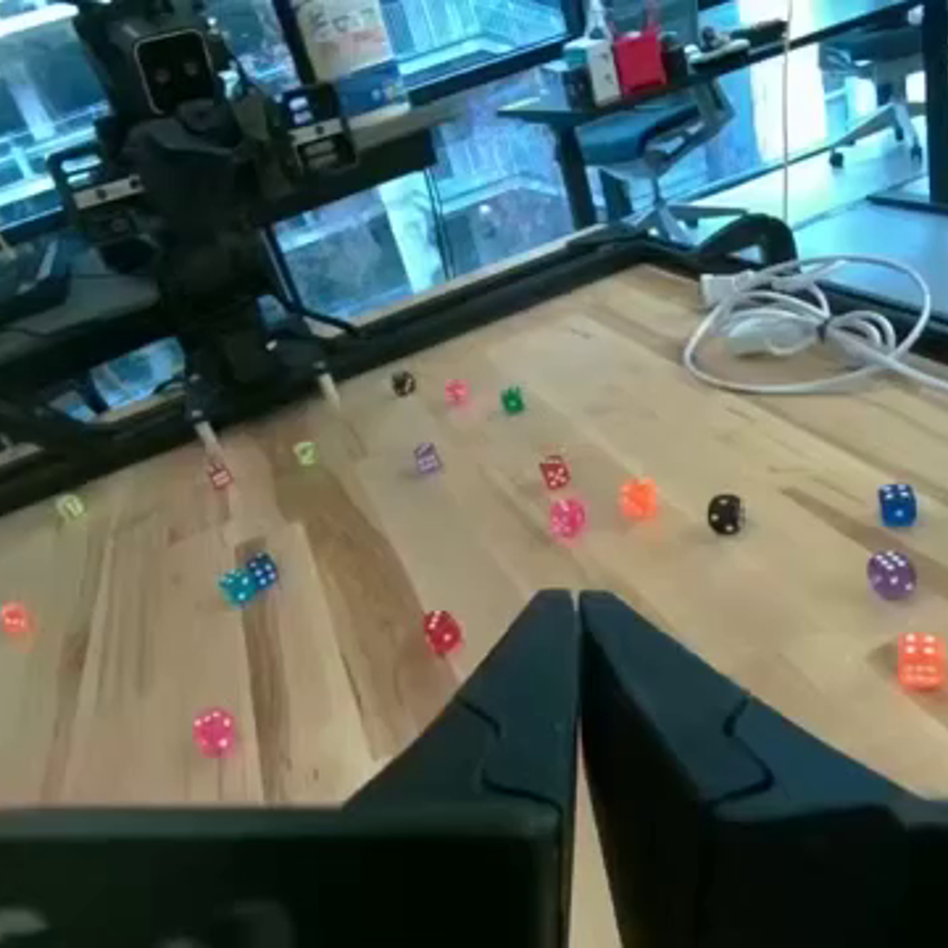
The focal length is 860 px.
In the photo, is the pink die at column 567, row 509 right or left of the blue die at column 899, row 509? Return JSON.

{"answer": "left"}

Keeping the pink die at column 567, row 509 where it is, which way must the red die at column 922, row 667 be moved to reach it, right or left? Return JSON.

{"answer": "left"}

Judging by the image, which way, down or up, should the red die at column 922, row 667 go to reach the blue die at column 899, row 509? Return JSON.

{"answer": "up"}

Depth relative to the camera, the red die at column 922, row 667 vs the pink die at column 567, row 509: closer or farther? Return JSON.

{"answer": "closer"}

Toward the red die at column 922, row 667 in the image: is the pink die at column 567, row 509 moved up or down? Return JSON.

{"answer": "down"}

